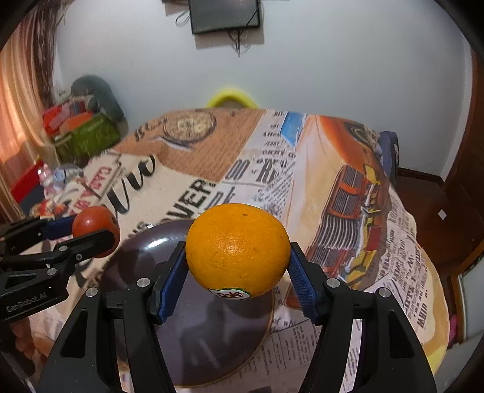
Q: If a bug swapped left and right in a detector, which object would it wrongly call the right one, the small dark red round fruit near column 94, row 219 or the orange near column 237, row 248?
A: the small dark red round fruit
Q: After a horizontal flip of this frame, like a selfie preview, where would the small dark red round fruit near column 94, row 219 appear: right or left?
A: right
